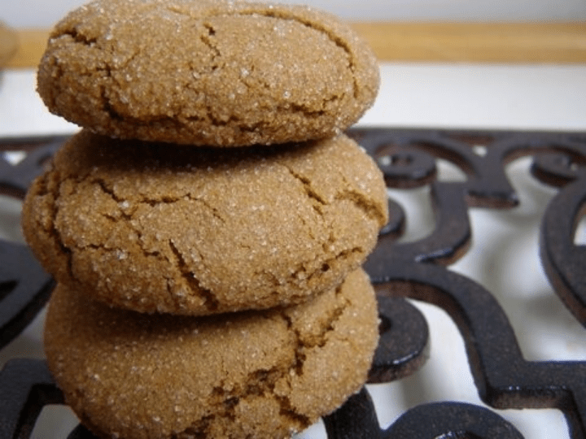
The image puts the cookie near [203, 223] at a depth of 184 millimetres.
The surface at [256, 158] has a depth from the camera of 192 millimetres.
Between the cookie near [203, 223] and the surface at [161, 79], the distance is 24 millimetres.
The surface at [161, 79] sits 177 millimetres from the camera.
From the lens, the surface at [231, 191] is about 187 millimetres away.
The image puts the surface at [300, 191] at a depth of 191 millimetres.
